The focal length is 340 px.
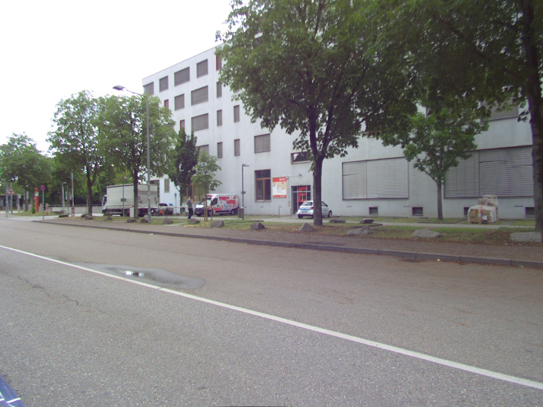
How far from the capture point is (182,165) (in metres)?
39.4

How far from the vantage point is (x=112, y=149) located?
23745 mm

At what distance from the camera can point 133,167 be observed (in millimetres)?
25289

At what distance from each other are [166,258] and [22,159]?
134ft

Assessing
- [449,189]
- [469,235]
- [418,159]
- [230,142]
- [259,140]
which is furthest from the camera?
[230,142]

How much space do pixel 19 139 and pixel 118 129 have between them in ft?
106

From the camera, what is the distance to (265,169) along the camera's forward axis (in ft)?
122

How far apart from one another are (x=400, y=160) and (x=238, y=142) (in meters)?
18.7

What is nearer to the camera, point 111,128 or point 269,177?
point 111,128

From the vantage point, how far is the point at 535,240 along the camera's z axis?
9.83 meters

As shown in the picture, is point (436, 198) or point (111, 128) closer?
point (111, 128)

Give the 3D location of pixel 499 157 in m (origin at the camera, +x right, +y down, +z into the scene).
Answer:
(16.03, -3.15, 24.72)

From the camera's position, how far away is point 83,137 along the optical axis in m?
27.7

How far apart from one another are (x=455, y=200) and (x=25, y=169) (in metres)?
44.9

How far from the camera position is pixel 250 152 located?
3847cm

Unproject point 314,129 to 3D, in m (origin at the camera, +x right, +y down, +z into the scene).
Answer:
(1.96, -3.30, 15.71)

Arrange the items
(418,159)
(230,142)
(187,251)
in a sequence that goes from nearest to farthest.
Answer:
1. (187,251)
2. (418,159)
3. (230,142)

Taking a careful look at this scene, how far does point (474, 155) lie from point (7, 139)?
54297mm

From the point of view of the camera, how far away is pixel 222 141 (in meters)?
41.3

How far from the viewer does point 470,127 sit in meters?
22.5

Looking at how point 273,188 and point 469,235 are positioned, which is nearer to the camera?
point 469,235

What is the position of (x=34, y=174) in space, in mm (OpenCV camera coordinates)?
(-28375, -3404, 39210)

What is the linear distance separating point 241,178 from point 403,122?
89.6ft
